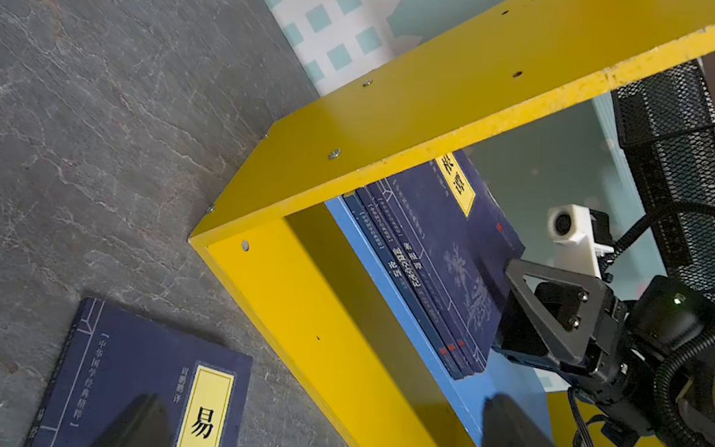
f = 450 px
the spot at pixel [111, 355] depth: 277 mm
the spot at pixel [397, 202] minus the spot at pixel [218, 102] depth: -124 mm
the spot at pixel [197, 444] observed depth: 312 mm
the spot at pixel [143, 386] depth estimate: 290 mm
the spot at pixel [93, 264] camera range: 288 mm
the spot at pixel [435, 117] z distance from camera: 283 mm
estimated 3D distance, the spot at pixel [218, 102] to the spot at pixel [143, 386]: 257 mm
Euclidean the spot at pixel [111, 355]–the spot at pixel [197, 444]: 84 mm
